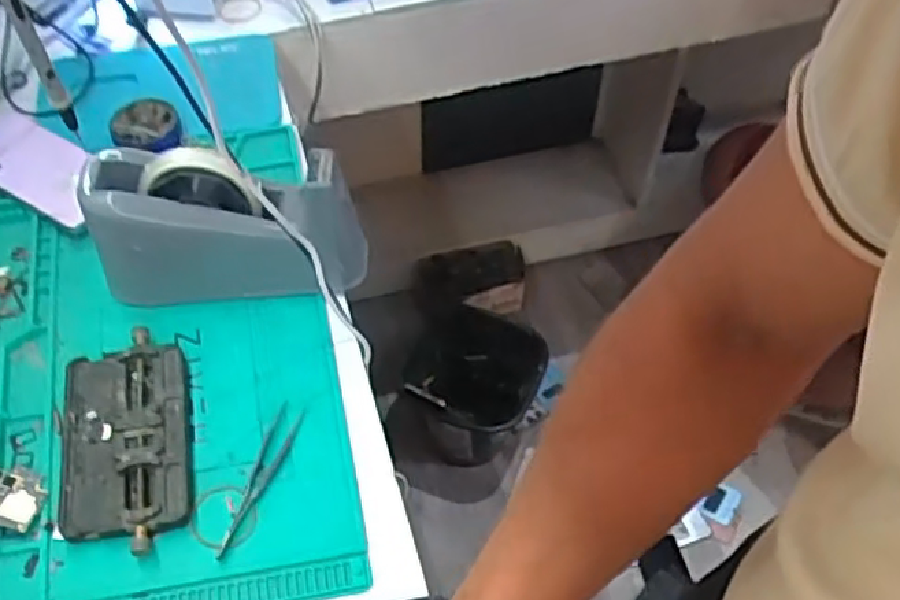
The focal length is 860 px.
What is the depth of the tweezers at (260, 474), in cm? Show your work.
Edges: (286, 413), (220, 561)
Actual size across the view ≈ 11.4 cm
Size in pixels = sqrt((286 - 220)^2 + (561 - 413)^2) = 162 px
Distance from the camera = focal length * actual size / size in pixels = 860 * 11.4 / 162 = 60.5 cm
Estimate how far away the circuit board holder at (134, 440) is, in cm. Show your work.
Edges: (139, 328), (136, 555)
Actual size across the view ≈ 16.3 cm
Size in pixels = sqrt((139 - 136)^2 + (555 - 328)^2) = 227 px
Distance from the camera = focal length * actual size / size in pixels = 860 * 16.3 / 227 = 61.8 cm
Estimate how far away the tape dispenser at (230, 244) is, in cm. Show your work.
Edges: (85, 226), (362, 226)
Actual size across the view ≈ 21.2 cm
Size in pixels = 362 - 85 = 277 px
Distance from the camera = focal length * actual size / size in pixels = 860 * 21.2 / 277 = 65.8 cm
